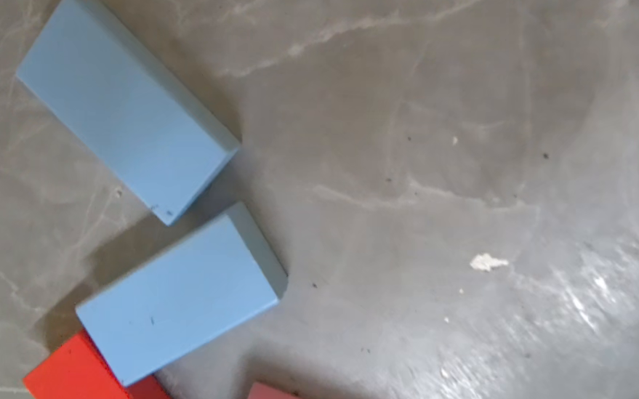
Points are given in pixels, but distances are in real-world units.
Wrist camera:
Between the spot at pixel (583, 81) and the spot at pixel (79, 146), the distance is 15.2 cm.
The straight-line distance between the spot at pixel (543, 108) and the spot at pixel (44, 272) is 16.8 cm.
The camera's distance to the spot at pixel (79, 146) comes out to 15.6 cm.
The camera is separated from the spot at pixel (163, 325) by 15.0 cm.
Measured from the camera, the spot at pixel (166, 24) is 14.4 cm away.
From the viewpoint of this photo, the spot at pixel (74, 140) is 15.6 cm away.
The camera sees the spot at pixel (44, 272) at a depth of 16.8 cm.
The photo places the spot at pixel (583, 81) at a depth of 13.6 cm.
